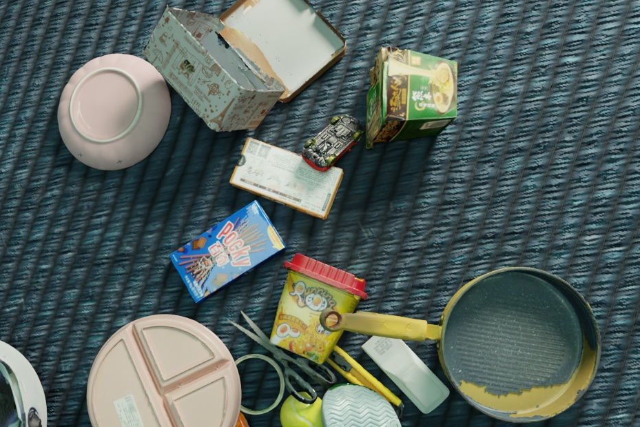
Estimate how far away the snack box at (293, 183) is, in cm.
93.2
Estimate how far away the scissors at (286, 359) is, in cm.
88.3
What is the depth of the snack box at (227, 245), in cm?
93.8
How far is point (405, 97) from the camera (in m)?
0.818
